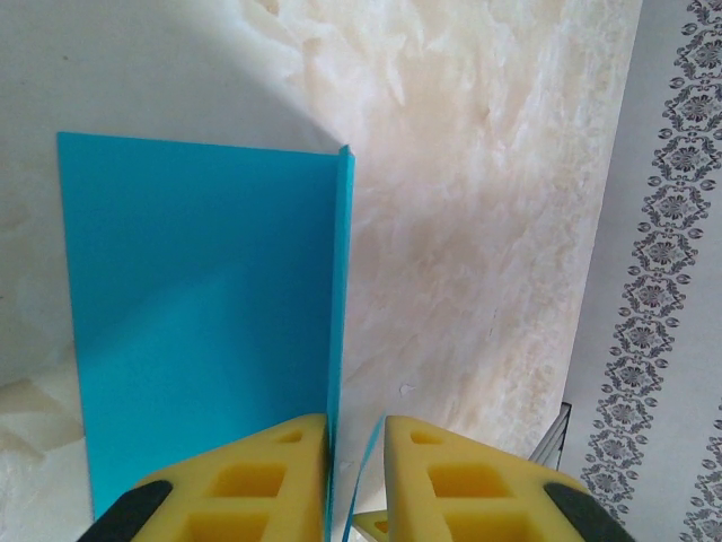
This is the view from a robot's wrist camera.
Estimate, in the real 3D scene, the distance from the spot at pixel [193, 308] to the spot at pixel [248, 306].

0.8 inches

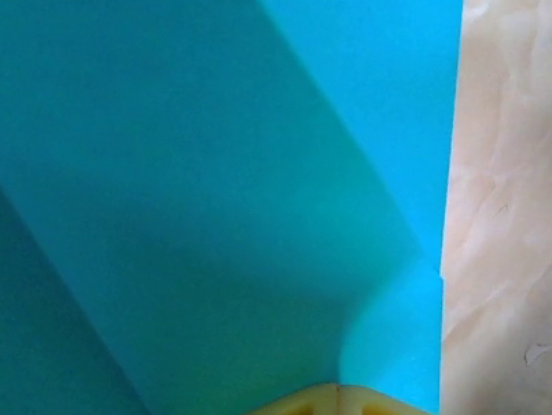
Estimate, in the real 3D scene, the distance from the spot at pixel [291, 18] to the spot at pixel [305, 188].

0.9 inches

